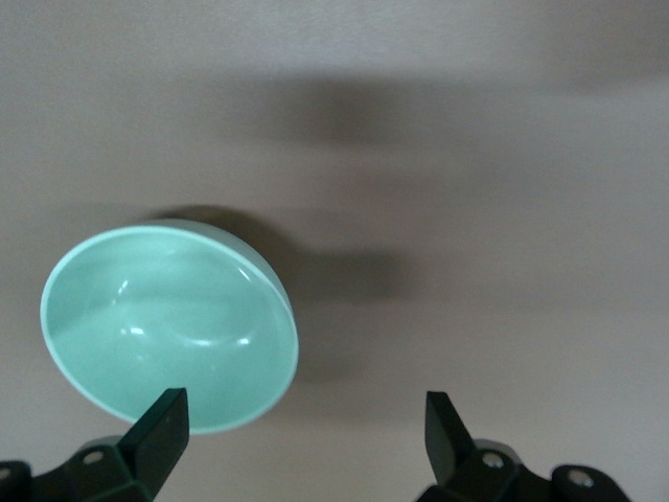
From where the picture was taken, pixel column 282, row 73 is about 21.1 cm away.
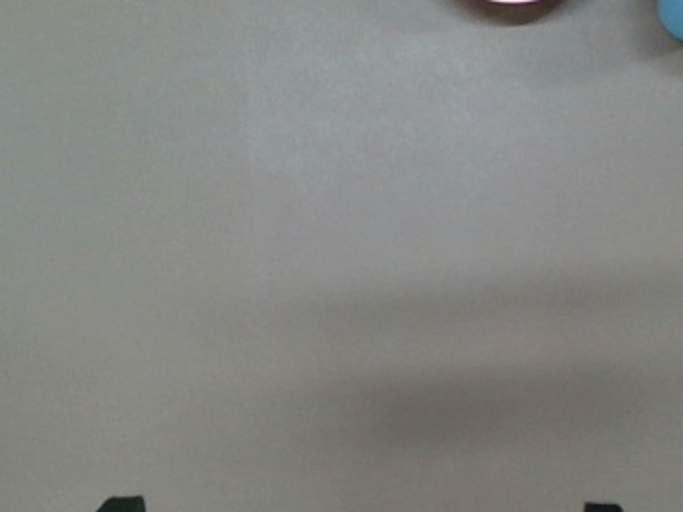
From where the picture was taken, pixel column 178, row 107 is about 55.6 cm away.
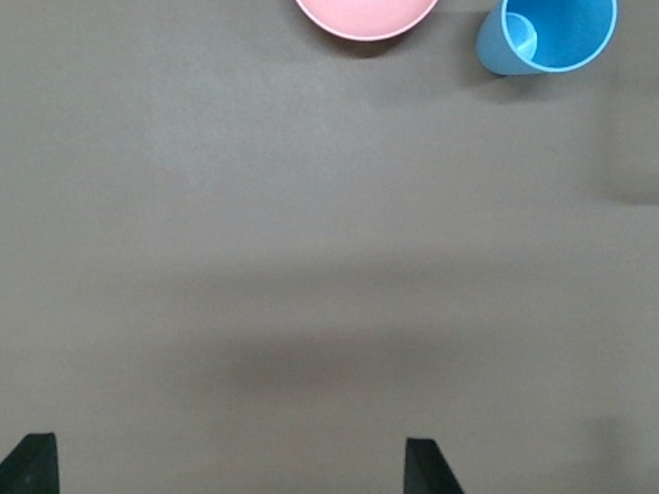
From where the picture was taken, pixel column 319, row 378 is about 57.5 cm away.
